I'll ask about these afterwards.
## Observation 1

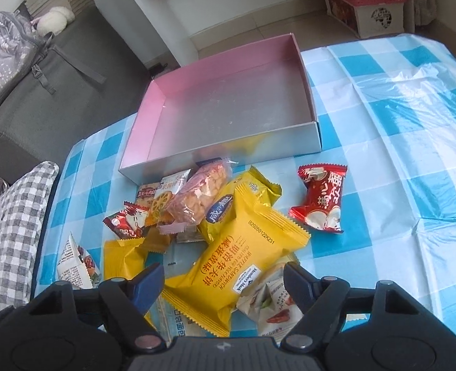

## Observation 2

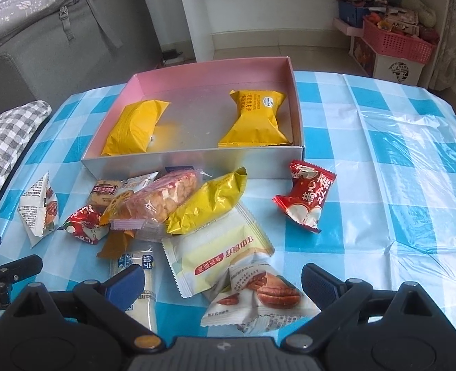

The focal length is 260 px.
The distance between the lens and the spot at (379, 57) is 31.3 inches.
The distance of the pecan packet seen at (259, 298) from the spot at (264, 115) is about 7.2 inches.
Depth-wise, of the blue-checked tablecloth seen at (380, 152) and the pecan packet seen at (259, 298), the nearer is the pecan packet.
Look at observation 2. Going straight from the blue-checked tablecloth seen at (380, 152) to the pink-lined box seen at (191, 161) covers 8.8 inches.
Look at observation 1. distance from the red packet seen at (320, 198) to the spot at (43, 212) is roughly 19.2 inches
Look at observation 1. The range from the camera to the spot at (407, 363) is 1.5 inches.
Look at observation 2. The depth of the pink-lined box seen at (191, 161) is 10.0 inches.
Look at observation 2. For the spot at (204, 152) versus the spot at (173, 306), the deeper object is the spot at (204, 152).
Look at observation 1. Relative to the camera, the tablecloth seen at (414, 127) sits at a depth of 9.1 inches.
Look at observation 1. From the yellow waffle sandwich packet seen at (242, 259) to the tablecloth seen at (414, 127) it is 9.5 inches.
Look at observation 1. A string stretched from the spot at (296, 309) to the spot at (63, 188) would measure 19.1 inches.
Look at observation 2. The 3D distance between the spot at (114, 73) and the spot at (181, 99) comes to 21.1 inches.
